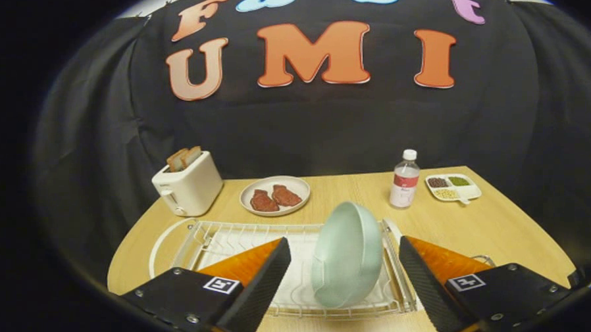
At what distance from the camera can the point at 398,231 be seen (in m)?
0.282

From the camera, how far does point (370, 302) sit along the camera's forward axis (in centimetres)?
25.6

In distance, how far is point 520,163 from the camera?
550 mm

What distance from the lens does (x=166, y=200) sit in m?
0.492

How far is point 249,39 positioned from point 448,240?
0.841 m

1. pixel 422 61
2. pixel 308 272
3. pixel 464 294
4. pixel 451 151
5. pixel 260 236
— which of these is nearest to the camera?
pixel 464 294

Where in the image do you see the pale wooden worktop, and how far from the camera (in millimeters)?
(503, 231), 303 millimeters

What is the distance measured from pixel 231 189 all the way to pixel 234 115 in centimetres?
28.2

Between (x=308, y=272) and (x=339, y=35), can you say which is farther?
(x=339, y=35)

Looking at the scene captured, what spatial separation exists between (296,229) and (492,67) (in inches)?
34.92

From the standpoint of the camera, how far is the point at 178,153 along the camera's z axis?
1.803ft

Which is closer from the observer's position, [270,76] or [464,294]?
[464,294]

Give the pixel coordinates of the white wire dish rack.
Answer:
(220, 238)

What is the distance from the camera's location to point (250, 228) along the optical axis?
0.484 metres

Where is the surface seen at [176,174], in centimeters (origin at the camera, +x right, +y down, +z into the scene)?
(-30.6, 2.3, 48.8)

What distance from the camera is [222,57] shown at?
61.3 centimetres

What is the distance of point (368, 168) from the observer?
0.715 m

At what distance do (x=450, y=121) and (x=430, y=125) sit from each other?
81 millimetres

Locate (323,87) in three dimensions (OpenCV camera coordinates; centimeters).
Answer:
(7.7, -27.4, 61.4)
